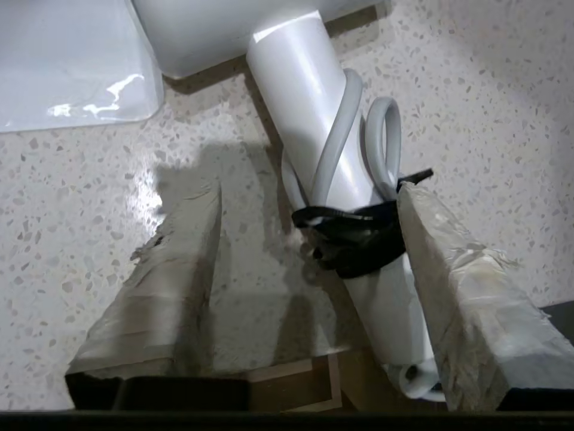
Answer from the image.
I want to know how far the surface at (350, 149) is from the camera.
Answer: 16.4 cm.
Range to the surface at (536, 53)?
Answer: 23.7 cm.
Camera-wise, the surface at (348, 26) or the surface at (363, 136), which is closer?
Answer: The surface at (363, 136).
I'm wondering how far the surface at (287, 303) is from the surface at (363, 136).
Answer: 9.6 cm.
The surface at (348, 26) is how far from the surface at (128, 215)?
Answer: 15.2 cm.
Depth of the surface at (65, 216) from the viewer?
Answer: 18.3 cm.
